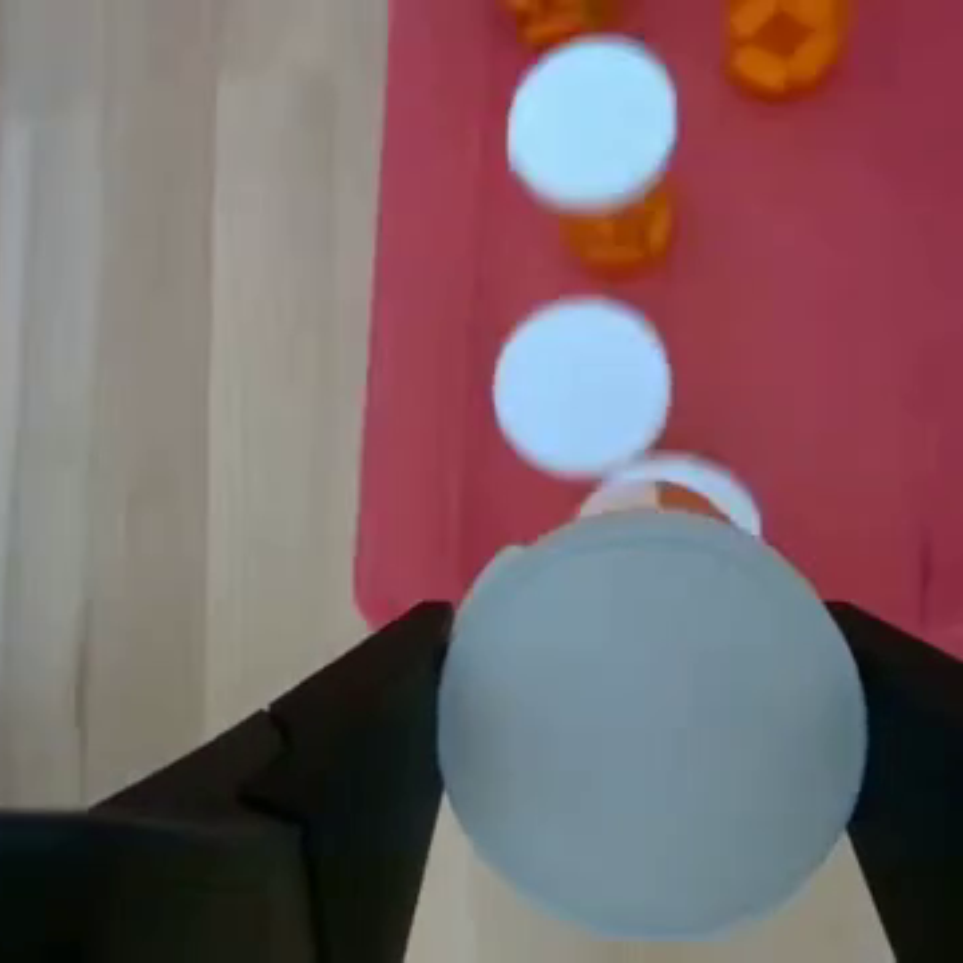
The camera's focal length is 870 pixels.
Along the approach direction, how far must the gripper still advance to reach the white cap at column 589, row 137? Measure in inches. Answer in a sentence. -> Looking down the gripper's axis, the fingertips are behind the white cap at column 589, row 137 by 5.9 in.
